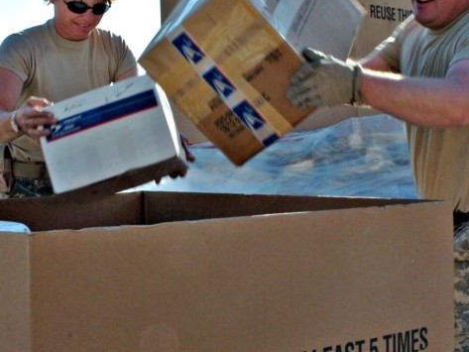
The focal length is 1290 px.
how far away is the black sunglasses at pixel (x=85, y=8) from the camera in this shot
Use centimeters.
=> Looks like 366.6 cm.
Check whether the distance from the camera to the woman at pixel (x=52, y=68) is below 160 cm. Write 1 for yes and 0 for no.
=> 0
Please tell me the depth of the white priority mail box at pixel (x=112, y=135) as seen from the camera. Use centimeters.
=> Estimated at 285.4 cm.
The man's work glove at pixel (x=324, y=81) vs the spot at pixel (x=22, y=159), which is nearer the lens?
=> The man's work glove at pixel (x=324, y=81) is in front.
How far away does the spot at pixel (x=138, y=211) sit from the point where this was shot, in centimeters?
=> Roughly 324.3 cm.
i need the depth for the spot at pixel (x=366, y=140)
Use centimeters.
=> 428.7 cm from the camera.
